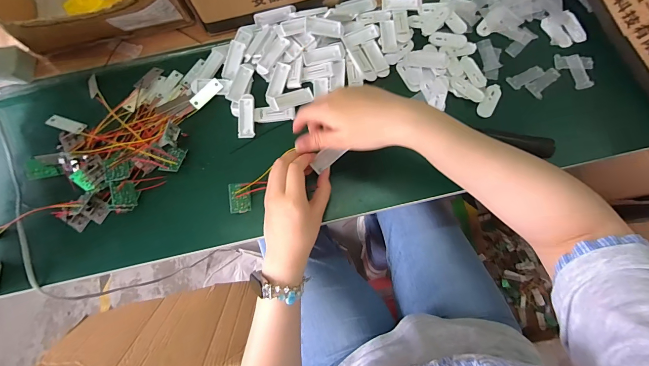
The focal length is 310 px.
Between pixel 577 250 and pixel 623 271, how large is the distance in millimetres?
34

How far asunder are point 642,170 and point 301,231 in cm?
86.0

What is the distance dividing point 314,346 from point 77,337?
0.603 metres

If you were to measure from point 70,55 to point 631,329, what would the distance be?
685 mm

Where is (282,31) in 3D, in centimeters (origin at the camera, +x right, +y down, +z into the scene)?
(-5.6, -20.4, 41.5)

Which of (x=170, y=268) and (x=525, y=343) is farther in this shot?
(x=170, y=268)

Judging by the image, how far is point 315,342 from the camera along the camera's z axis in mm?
534

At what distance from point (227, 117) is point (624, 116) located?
53.2cm

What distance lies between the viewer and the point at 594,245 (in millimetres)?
275

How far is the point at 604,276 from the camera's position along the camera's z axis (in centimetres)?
25.1

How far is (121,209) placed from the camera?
1.205 ft

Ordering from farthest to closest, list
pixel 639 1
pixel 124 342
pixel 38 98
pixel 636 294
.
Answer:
pixel 124 342
pixel 38 98
pixel 639 1
pixel 636 294

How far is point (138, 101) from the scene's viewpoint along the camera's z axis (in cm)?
41.4

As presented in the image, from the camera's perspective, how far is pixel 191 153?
0.402 metres

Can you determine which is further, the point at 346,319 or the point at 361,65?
the point at 346,319

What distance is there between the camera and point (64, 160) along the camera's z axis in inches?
15.12

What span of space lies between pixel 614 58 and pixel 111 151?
2.170 ft

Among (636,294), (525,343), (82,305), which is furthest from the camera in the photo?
(82,305)

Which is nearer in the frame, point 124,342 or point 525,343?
point 525,343

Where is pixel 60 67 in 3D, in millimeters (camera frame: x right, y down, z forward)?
(-377, -165, 440)

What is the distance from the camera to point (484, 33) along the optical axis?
43.4 centimetres

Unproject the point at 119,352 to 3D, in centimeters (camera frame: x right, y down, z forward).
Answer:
(-41.7, 34.6, 62.9)

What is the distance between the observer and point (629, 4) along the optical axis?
0.360 metres
